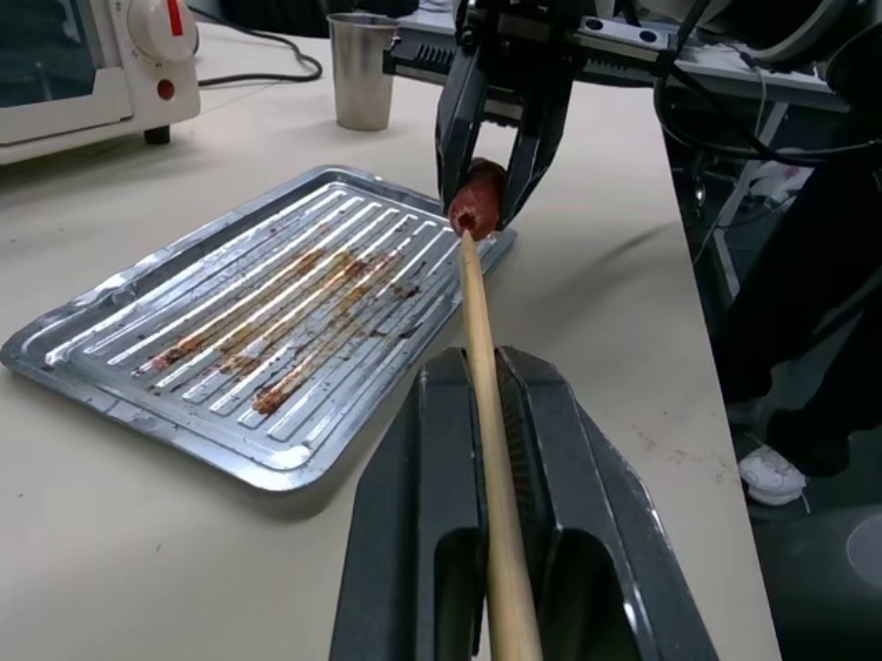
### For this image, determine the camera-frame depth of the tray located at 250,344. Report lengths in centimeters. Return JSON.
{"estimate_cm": 22.8}

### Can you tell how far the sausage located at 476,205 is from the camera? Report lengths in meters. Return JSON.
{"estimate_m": 0.186}

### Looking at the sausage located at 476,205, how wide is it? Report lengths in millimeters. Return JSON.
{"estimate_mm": 16}

